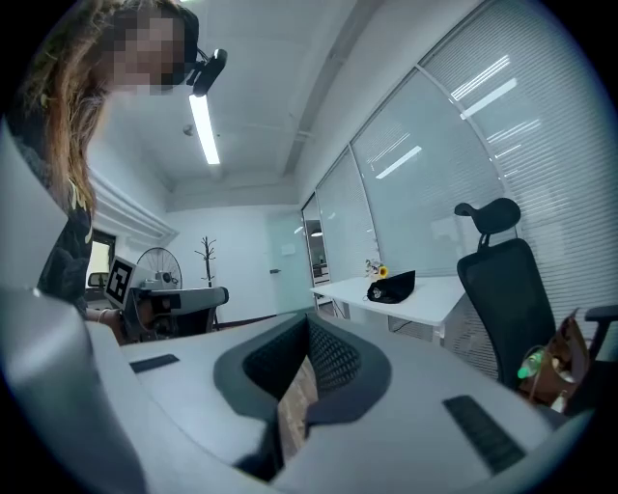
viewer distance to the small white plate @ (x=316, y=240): not in frame
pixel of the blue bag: not in this picture
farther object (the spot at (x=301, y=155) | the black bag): the spot at (x=301, y=155)
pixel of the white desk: (x=436, y=299)
